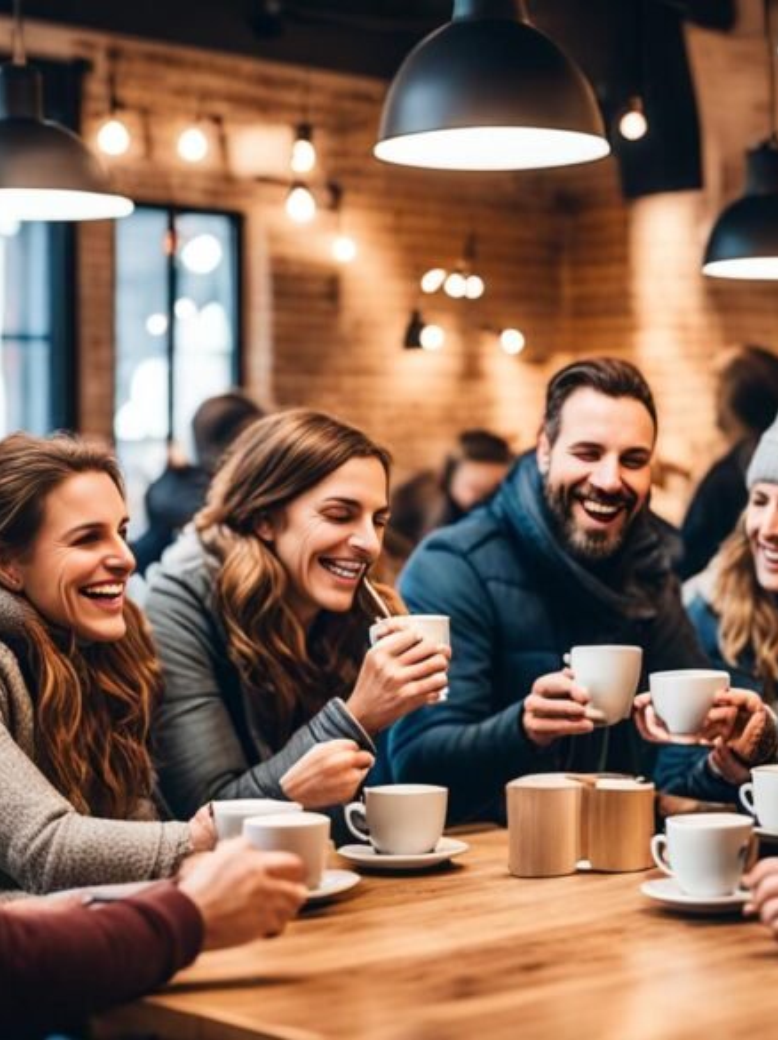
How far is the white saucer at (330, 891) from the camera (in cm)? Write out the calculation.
Edge pixels: (309, 907), (350, 870)
Real size ≈ 7.3 cm
Size in pixels = √((350 - 309)² + (907 - 870)²) = 55 px
Focal length ≈ 1960 px
Depth = focal length · real size / size in pixels = 1960 · 7.3 / 55 = 260.1 cm
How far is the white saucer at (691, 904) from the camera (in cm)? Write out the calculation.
Edge pixels: (639, 889), (746, 909)
Real size ≈ 13.9 cm
Size in pixels = √((746 - 639)² + (909 - 889)²) = 109 px
Depth = focal length · real size / size in pixels = 1960 · 13.9 / 109 = 249.9 cm
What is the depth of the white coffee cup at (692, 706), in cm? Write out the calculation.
Edge pixels: (648, 683), (730, 683)
Real size ≈ 12.3 cm
Size in pixels = 730 - 648 = 82 px
Depth = focal length · real size / size in pixels = 1960 · 12.3 / 82 = 294.0 cm
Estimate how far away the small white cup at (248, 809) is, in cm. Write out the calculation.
Edge pixels: (212, 822), (301, 807)
Real size ≈ 11.5 cm
Size in pixels = √((301 - 212)² + (822 - 807)²) = 90 px
Depth = focal length · real size / size in pixels = 1960 · 11.5 / 90 = 250.4 cm
